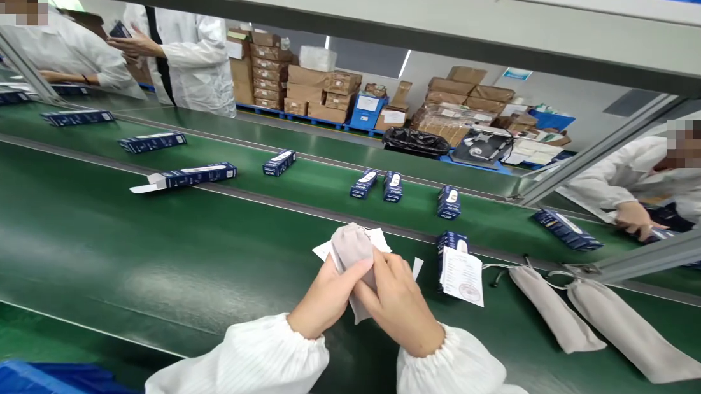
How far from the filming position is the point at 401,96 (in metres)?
3.509

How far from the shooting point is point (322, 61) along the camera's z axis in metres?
2.737

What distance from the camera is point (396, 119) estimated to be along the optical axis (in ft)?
10.485

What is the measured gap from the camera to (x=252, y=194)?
51.9cm

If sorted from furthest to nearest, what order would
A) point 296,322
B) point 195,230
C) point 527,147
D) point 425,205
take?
point 527,147, point 425,205, point 195,230, point 296,322

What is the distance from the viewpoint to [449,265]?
1.297ft

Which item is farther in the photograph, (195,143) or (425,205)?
(195,143)

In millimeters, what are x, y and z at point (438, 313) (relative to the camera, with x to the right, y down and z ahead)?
(168, 299, 393)

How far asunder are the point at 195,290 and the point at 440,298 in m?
0.449

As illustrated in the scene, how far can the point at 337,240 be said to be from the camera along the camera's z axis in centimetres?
27.9

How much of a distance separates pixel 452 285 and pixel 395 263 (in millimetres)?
174

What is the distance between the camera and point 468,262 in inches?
16.17

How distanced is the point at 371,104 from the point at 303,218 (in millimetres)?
3246

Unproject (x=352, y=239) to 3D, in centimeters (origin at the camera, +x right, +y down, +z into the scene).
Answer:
(0.2, 7.7, 27.3)

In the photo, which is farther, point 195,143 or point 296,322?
point 195,143

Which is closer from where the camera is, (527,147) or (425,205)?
(425,205)

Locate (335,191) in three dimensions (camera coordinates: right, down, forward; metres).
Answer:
(-0.047, -0.023, 0.627)

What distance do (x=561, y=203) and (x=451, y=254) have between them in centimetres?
93.9

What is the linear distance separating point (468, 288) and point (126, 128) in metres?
1.350

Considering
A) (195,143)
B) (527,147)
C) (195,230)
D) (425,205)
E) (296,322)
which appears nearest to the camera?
(296,322)

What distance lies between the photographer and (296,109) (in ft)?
10.534

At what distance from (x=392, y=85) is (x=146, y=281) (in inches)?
170.57

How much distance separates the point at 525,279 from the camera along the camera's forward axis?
424mm
